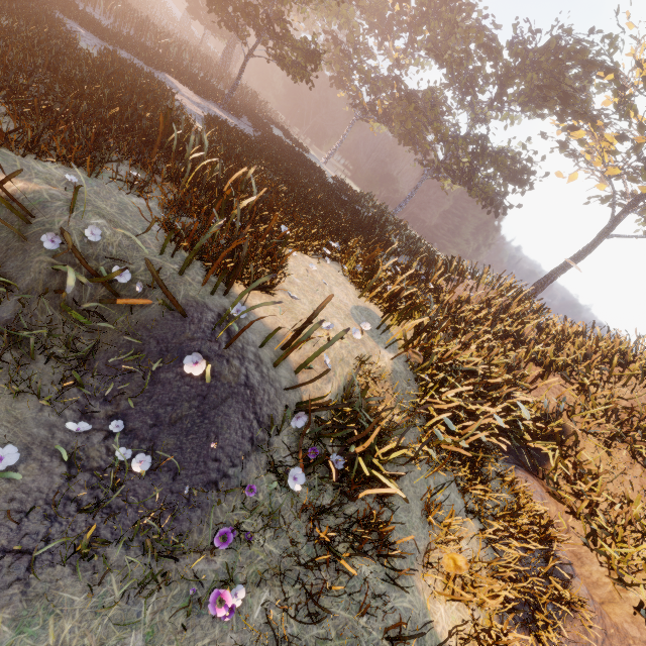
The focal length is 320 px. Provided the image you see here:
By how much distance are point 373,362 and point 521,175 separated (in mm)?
31042

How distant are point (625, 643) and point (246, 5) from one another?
23.8m

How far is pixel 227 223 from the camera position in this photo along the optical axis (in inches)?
253

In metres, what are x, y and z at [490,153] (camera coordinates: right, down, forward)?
(14.54, -14.71, 28.11)

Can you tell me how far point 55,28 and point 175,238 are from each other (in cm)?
1030

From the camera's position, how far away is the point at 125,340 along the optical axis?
428 cm

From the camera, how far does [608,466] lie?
869cm

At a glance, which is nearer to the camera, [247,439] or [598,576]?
[247,439]

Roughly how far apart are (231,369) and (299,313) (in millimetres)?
2240

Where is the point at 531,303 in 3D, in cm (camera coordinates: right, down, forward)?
(938, -89, 1453)

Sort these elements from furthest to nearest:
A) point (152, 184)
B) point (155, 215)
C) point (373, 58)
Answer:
point (373, 58)
point (152, 184)
point (155, 215)

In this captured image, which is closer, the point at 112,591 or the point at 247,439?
the point at 112,591

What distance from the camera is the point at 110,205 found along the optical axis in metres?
5.04

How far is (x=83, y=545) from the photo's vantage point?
2732 mm

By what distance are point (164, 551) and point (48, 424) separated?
181cm

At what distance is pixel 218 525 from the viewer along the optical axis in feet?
11.6

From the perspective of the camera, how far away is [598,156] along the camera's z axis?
23.7 m

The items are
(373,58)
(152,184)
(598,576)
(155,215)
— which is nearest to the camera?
(155,215)

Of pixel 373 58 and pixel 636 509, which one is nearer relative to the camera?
pixel 636 509

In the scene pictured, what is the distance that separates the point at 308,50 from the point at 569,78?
868 inches

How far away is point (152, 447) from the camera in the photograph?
3514mm

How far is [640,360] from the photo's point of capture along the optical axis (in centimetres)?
1062

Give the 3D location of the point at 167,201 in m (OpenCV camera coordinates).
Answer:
(-3.04, -2.37, 6.30)
